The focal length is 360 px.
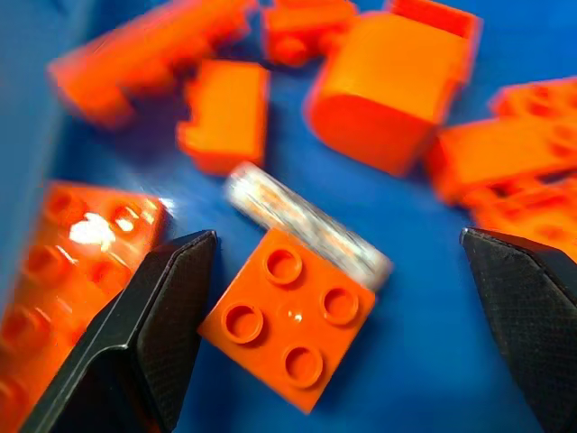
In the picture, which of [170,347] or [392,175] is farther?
[392,175]

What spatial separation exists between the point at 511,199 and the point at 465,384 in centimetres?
5.4

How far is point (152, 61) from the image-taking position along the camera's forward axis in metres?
0.105

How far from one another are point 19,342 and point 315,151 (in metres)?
0.096

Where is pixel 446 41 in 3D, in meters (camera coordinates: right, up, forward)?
(0.046, 0.050, 0.100)

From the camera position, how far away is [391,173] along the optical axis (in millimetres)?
115

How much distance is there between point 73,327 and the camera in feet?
0.280

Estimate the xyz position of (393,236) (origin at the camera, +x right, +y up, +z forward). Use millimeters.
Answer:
(33, -6, 109)

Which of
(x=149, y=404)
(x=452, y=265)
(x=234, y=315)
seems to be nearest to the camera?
(x=149, y=404)

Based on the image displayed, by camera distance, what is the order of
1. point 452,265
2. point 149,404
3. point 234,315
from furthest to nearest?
point 452,265
point 234,315
point 149,404

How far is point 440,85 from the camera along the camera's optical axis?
9.5 cm

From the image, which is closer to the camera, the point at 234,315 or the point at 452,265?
the point at 234,315

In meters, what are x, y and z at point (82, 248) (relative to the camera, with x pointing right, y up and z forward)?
(-0.053, -0.008, 0.092)

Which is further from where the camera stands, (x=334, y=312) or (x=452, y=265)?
(x=452, y=265)

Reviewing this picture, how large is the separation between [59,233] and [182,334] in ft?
0.155

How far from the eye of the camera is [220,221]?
0.358 ft

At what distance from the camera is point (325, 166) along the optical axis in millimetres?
116

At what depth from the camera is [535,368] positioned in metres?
0.071

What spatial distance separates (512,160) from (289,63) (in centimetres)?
7.9

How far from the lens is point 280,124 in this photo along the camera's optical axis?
120mm

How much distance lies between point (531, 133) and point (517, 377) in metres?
0.074

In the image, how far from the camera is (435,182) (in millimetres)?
113

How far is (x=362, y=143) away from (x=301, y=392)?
7.1cm
